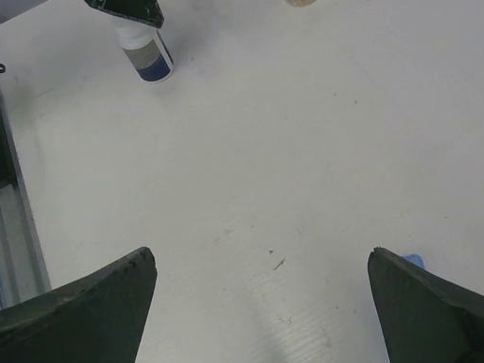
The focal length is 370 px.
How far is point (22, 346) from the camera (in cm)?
7.5
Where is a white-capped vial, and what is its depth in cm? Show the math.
Position in the image: (140, 40)
Edges: (127, 56), (160, 36)
Size in the image = √((160 - 127)² + (56 - 36)²) = 39 px
Physical size ≈ 4.8 cm
Distance = focal length · physical size / size in the image = 370 · 4.8 / 39 = 45.5 cm
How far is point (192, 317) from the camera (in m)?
0.36
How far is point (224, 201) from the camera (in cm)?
40.9
